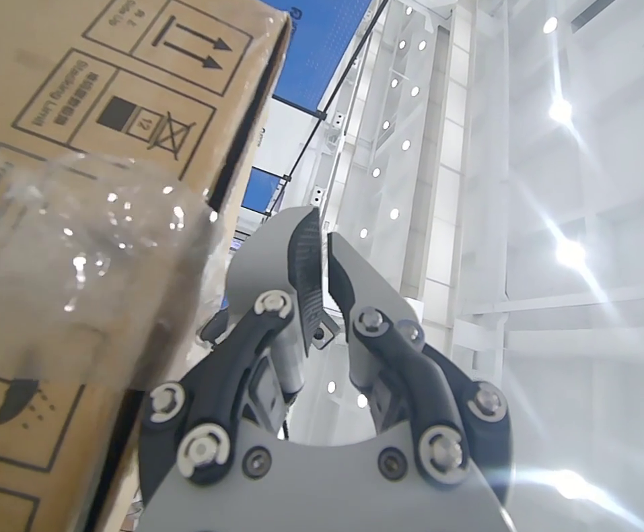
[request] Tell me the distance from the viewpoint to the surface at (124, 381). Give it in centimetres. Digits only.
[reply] 7.8
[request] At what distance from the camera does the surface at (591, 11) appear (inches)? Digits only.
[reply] 136.4
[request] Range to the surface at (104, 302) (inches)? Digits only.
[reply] 3.1
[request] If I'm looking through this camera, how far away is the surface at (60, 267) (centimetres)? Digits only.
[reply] 7.8
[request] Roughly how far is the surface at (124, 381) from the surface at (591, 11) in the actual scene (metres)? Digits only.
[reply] 5.823
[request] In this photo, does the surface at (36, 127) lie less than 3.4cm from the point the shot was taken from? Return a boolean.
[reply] False
